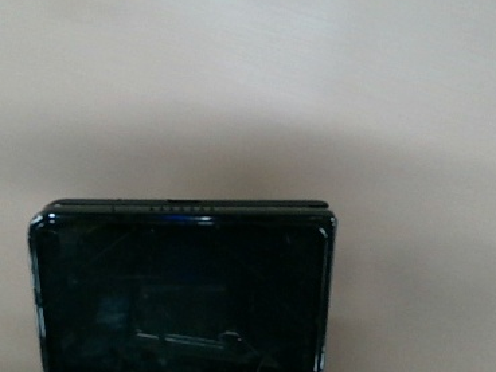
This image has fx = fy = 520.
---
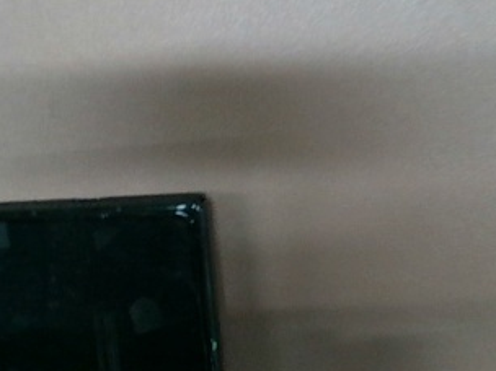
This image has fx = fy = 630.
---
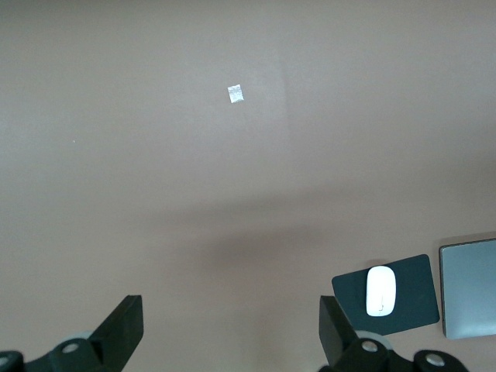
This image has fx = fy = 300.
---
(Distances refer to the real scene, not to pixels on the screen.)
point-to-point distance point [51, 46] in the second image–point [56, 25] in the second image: 0.6cm
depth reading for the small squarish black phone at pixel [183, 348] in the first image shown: 12.4cm
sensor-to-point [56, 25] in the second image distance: 17.0cm
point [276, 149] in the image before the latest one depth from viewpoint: 17.5cm
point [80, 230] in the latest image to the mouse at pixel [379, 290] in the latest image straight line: 62.9cm
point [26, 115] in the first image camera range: 19.5cm
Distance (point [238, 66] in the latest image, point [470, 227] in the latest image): 56.0cm
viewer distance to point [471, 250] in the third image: 60.6cm
